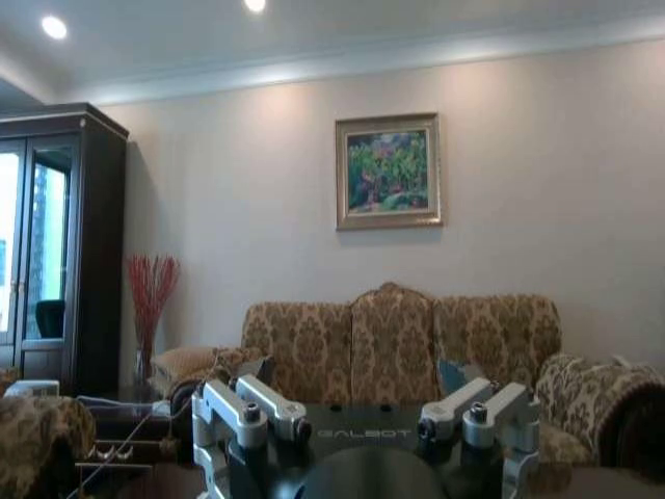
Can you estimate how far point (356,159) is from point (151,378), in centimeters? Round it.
183
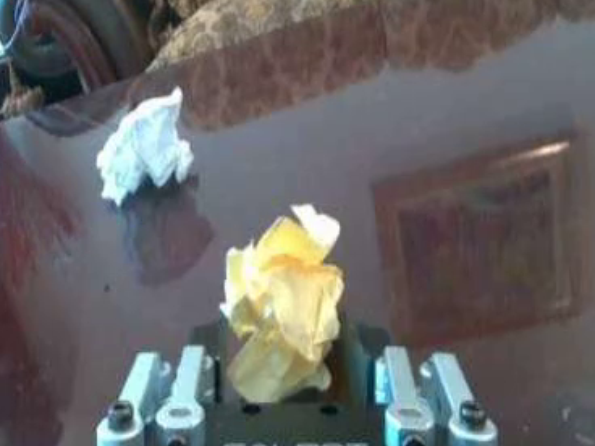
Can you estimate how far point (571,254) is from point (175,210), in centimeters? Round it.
24
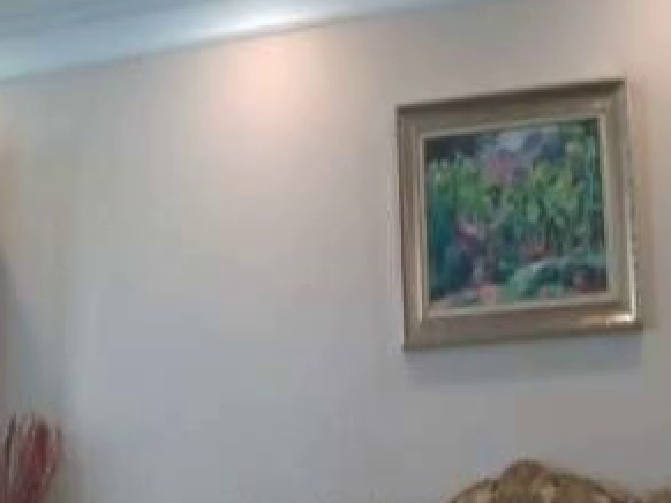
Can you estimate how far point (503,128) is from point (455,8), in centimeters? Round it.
39
